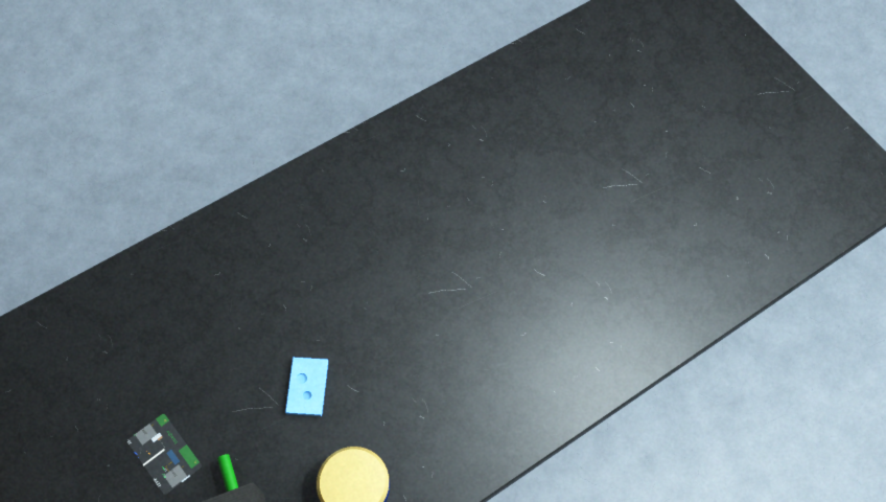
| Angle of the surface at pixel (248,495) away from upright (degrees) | 90 degrees |
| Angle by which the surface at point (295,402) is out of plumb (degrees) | 90 degrees |
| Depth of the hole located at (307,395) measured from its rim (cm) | 0.5 cm |
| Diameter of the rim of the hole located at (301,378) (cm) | 1.4 cm |
